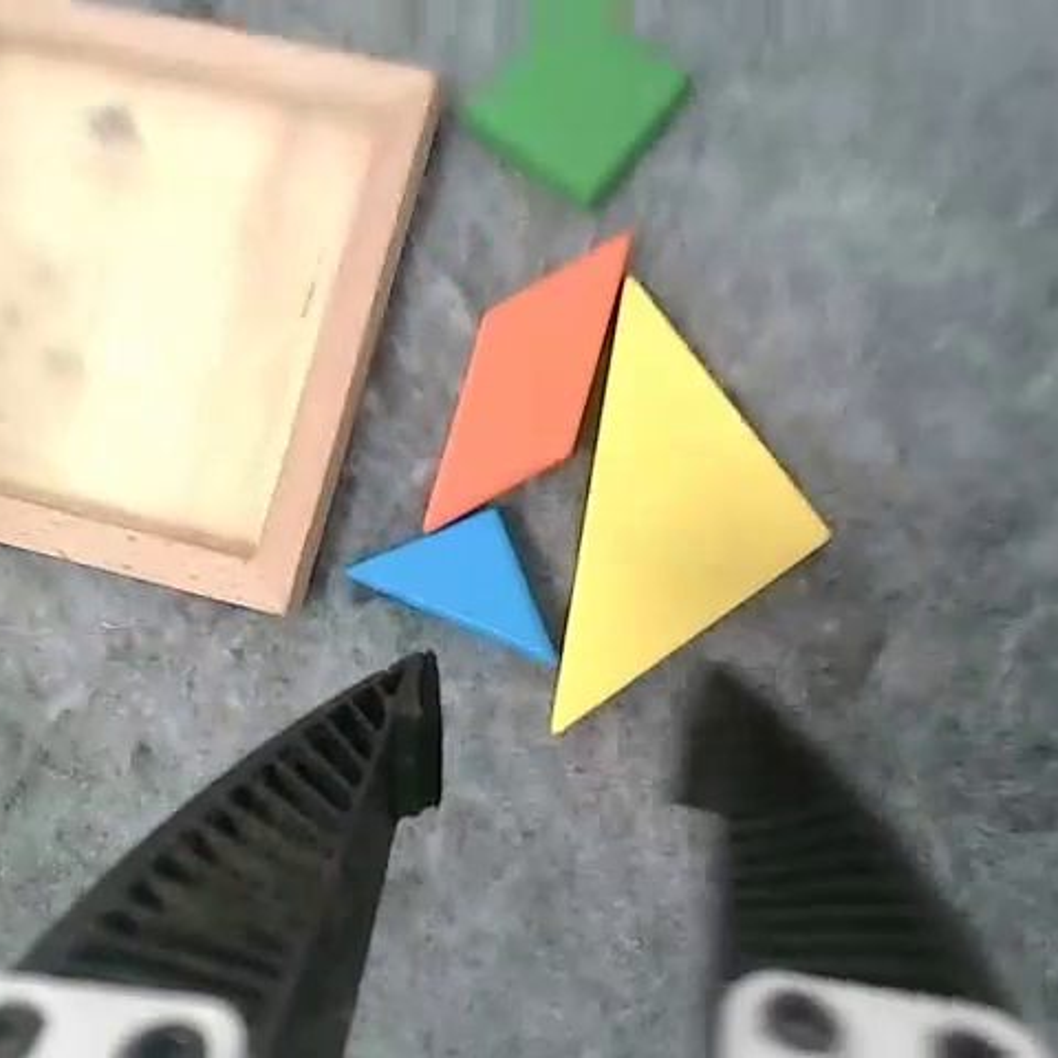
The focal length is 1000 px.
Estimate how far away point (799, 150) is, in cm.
21.5
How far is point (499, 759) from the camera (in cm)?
20.7
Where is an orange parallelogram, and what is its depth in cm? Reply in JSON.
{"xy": [530, 380], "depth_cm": 21.3}
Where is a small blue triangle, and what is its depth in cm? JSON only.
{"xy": [461, 578], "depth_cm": 20.4}
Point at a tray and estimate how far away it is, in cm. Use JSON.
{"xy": [353, 351], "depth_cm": 21.3}
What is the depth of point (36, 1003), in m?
0.072
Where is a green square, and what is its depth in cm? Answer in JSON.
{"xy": [576, 106], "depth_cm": 21.8}
